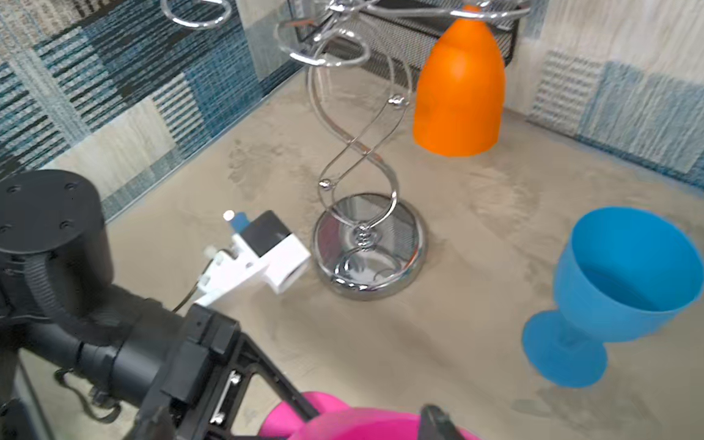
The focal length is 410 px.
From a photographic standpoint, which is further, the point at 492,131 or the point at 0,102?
the point at 0,102

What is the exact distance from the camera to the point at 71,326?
20.4 cm

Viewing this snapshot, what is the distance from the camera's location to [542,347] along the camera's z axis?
46.3cm

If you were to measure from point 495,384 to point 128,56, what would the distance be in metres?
0.638

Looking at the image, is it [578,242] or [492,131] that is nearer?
[578,242]

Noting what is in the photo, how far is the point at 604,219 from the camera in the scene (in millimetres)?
363

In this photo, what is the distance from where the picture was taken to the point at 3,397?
208 mm

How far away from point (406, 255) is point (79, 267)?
15.15 inches

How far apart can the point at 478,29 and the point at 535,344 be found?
0.989ft

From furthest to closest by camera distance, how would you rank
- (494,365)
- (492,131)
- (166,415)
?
(494,365), (492,131), (166,415)

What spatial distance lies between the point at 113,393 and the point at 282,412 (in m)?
0.099

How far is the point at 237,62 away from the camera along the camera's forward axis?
2.460 feet

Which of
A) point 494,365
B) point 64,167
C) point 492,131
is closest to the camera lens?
point 492,131

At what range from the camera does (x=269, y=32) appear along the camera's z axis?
77.6cm

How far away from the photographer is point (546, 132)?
65.9cm

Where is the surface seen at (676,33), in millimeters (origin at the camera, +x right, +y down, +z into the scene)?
(349, -193, 501)

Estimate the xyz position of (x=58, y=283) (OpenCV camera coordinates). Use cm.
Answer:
(-14.5, 2.9, 18.6)

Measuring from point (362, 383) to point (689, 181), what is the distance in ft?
1.583

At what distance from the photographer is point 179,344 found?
214 millimetres

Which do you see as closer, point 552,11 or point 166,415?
point 166,415

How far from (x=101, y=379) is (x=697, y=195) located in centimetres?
65.4

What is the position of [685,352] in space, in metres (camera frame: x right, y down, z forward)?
(0.315, 0.118, 0.456)

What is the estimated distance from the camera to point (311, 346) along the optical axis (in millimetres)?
482
